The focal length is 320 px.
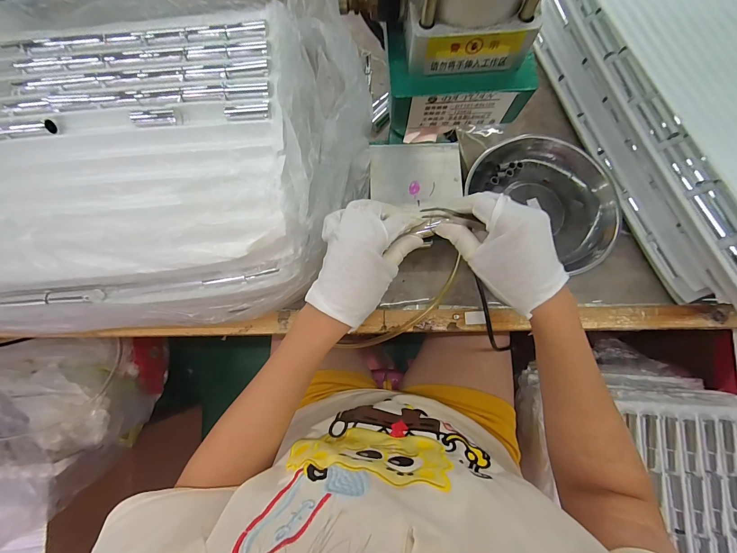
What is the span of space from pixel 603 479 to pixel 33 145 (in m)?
0.70

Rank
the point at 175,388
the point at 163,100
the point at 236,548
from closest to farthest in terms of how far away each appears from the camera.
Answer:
the point at 236,548, the point at 163,100, the point at 175,388

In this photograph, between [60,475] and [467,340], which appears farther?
[60,475]

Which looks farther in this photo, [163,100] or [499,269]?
[163,100]

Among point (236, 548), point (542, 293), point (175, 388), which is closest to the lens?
point (236, 548)

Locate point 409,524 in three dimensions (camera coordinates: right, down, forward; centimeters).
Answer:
(2.8, 16.7, 21.5)

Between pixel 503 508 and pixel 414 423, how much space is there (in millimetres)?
150

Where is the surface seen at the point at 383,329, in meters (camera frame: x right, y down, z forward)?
(0.019, 0.068, 0.408)

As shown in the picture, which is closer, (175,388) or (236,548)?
(236,548)

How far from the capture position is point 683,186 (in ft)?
1.21

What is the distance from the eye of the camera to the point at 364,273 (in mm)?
294

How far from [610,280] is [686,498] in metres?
0.34

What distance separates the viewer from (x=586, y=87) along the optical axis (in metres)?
0.45

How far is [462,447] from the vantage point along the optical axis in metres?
0.36

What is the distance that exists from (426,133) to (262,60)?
0.26 meters

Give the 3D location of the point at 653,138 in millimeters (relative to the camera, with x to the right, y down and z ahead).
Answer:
(343, -166, 384)

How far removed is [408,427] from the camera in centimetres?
39.1

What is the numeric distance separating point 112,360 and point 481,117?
34.45 inches

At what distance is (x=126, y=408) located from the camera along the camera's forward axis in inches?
27.51

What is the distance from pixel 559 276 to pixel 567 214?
226 mm

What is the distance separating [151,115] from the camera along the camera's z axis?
354 millimetres

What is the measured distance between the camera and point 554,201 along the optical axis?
45.7 centimetres

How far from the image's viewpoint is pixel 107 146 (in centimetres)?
35.7
